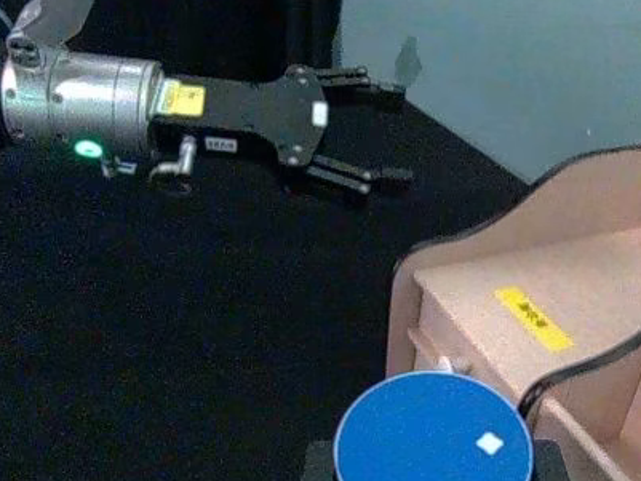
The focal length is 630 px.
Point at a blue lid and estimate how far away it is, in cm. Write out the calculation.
Pixel: (430, 449)
Endpoints: (334, 455), (531, 455)
Apparent span = 531 − 334 = 197 px
Physical span ≈ 4.7 cm
Distance = focal length × physical span ÷ apparent span = 630 × 4.7 ÷ 197 = 15.0 cm
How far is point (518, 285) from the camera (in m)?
0.331
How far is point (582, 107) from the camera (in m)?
0.567
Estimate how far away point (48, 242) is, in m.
0.475
